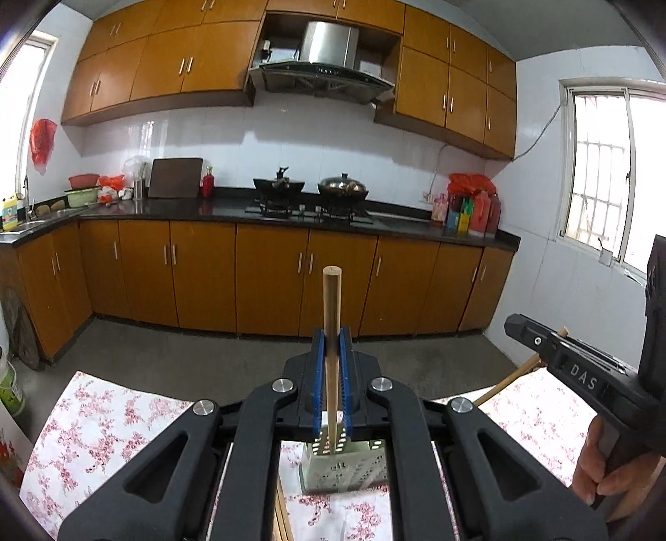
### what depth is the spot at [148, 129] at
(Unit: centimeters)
Approximately 135.2 centimeters.

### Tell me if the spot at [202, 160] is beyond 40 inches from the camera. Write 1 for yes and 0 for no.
1

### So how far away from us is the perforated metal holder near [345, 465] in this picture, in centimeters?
Close to 20.8 centimeters.

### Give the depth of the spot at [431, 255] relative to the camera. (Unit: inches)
The spot at [431, 255] sits about 58.0 inches away.

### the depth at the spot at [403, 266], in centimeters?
Close to 146.6 centimeters.

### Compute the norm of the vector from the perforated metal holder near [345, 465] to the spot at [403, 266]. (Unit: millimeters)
Best guess: 1341 millimeters.

